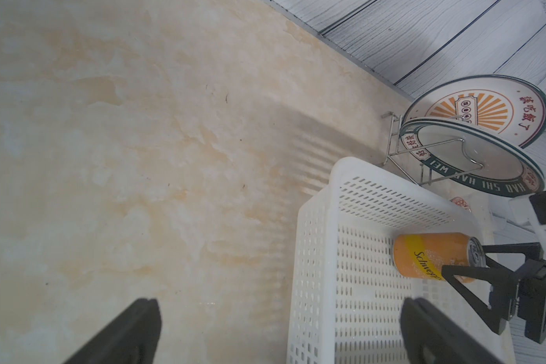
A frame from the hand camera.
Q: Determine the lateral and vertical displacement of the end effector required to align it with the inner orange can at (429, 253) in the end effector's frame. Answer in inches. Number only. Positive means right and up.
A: [9.0, -8.1]
